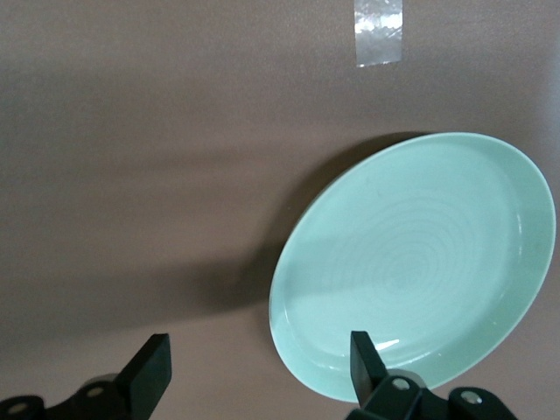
- Estimate how much forward motion is left before the fingertips draw even with the green plate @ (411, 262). No need to be exact.
- Roughly 5 cm ahead of the tips.
- Left or right of the claw is the green plate?
- Right.
- up/down in my cam frame to face the green plate
- Go up.
